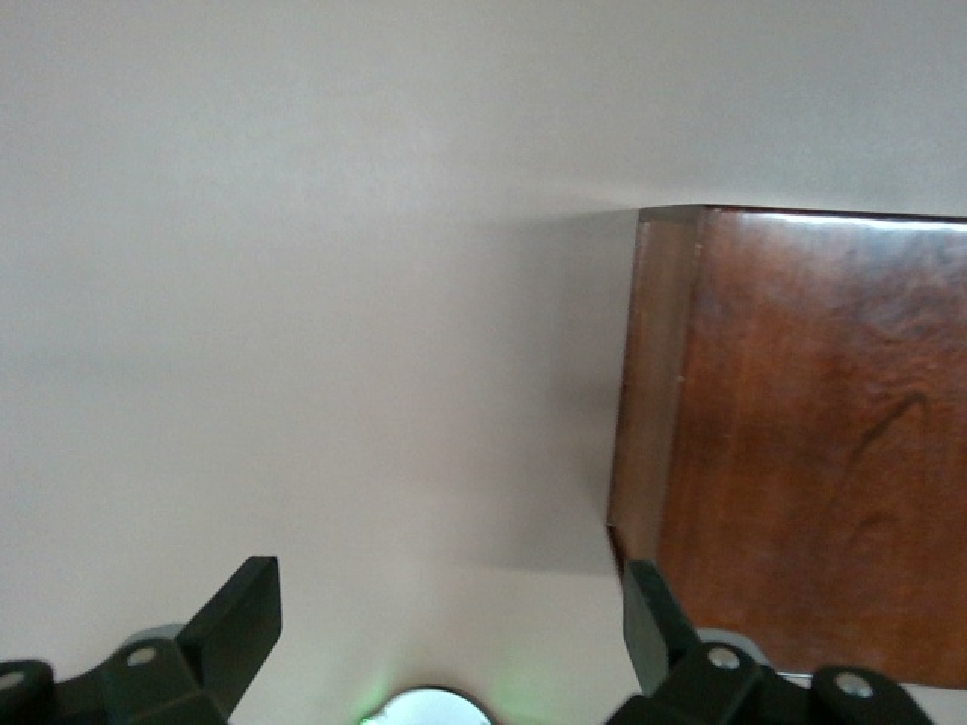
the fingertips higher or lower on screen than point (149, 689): higher
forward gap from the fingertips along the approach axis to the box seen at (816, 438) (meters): 0.24
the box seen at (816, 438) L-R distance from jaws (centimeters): right by 23
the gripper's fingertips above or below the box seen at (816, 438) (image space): below
